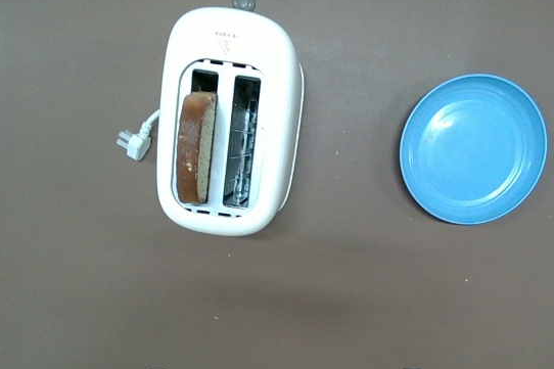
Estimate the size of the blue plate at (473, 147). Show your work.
Physical size ≈ 19.5 cm
Edges: (406, 182), (540, 115)
Size in the image = √((540 - 406)² + (182 - 115)²) = 150 px
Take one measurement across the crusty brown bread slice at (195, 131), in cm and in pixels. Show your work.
Physical size ≈ 9.9 cm
Edges: (189, 202), (199, 92)
Size in the image = √((199 - 189)² + (202 - 92)²) = 110 px
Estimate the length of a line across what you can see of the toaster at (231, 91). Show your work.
Physical size ≈ 21.7 cm
Edges: (216, 233), (241, 10)
Size in the image = √((241 - 216)² + (233 - 10)²) = 224 px
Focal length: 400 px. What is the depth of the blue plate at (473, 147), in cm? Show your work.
Distance = focal length · physical size / size in the image = 400 · 19.5 / 150 = 52.0 cm
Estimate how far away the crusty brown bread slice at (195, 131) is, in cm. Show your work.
Distance = focal length · physical size / size in the image = 400 · 9.9 / 110 = 36.0 cm
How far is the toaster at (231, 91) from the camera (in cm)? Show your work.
Distance = focal length · physical size / size in the image = 400 · 21.7 / 224 = 38.8 cm
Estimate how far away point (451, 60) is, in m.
0.527
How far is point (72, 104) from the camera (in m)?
0.538
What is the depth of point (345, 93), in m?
0.535
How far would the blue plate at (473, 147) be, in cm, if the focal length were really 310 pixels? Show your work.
Distance = focal length · physical size / size in the image = 310 · 19.5 / 150 = 40.3 cm
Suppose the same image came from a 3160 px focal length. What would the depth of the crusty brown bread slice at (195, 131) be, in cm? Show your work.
Distance = focal length · physical size / size in the image = 3160 · 9.9 / 110 = 284.4 cm
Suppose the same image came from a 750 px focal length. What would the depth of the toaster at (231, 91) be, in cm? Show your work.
Distance = focal length · physical size / size in the image = 750 · 21.7 / 224 = 72.7 cm
